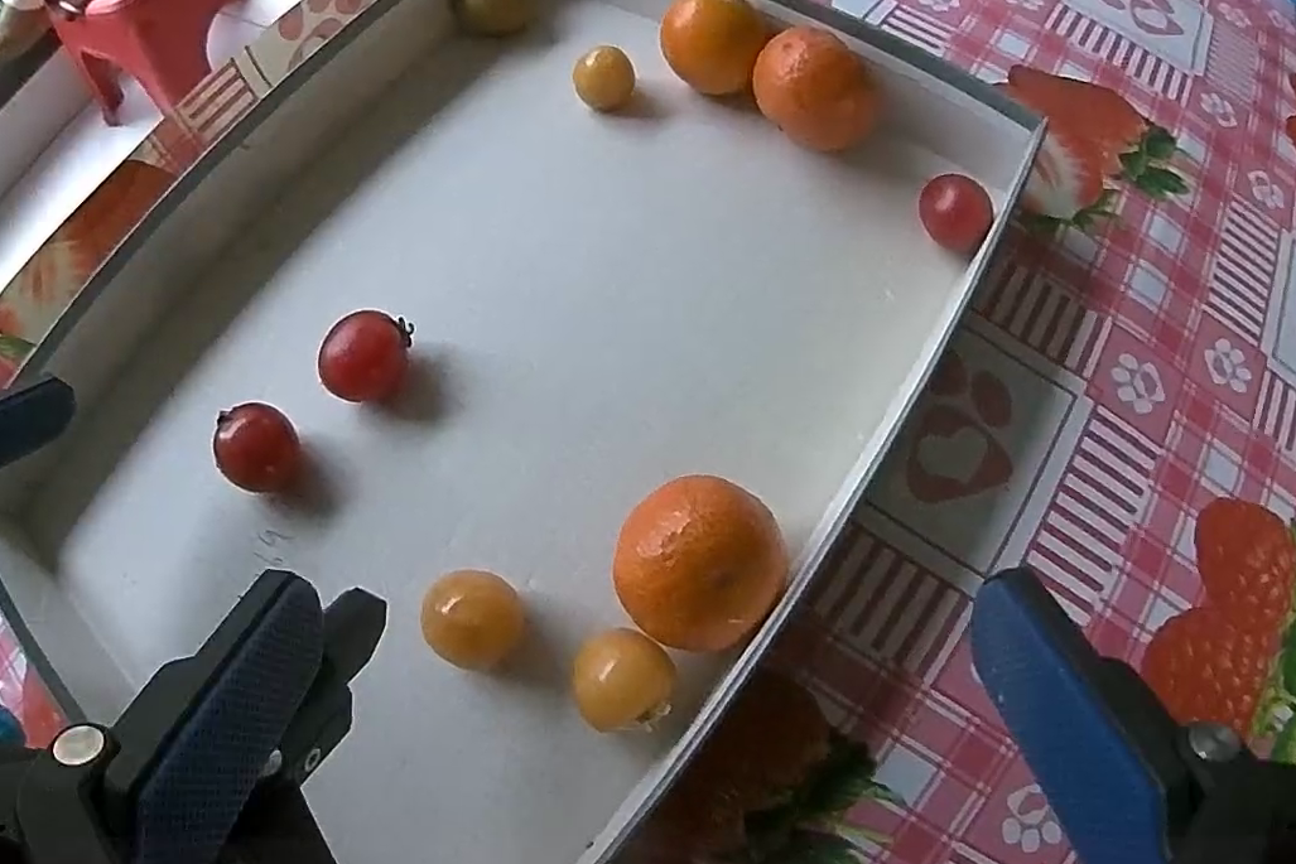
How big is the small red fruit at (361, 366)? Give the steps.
True size ≈ 2.4 cm
Edges: (357, 401), (370, 311)
Apparent size = √((370 − 357)² + (401 − 311)²) = 91 px
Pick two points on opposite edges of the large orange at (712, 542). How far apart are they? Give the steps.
True size ≈ 3.6 cm
Edges: (649, 634), (747, 492)
Apparent size = √((747 − 649)² + (634 − 492)²) = 173 px
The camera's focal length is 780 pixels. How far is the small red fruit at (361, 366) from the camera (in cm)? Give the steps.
Depth = focal length × true size / apparent size = 780 × 2.4 / 91 = 20.6 cm
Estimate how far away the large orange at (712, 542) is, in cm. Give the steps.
Depth = focal length × true size / apparent size = 780 × 3.6 / 173 = 16.2 cm
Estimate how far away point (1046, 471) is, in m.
0.19
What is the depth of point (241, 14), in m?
1.18
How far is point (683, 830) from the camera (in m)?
0.16
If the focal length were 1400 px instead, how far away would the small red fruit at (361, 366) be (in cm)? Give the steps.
Depth = focal length × true size / apparent size = 1400 × 2.4 / 91 = 36.9 cm
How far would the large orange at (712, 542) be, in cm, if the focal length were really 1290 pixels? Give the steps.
Depth = focal length × true size / apparent size = 1290 × 3.6 / 173 = 26.8 cm
